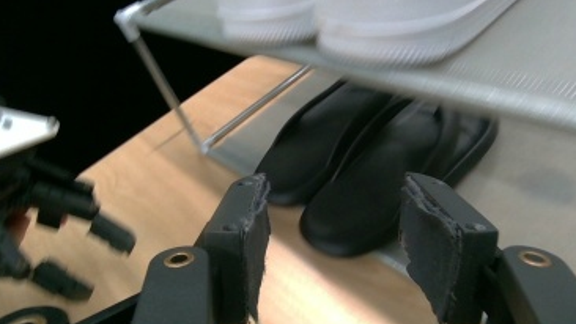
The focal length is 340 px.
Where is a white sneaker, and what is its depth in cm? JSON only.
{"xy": [386, 29], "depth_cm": 16.6}
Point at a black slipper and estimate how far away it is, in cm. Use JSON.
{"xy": [302, 159], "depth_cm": 38.2}
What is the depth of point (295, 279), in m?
0.325
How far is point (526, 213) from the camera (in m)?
0.310
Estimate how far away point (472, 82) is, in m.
0.155
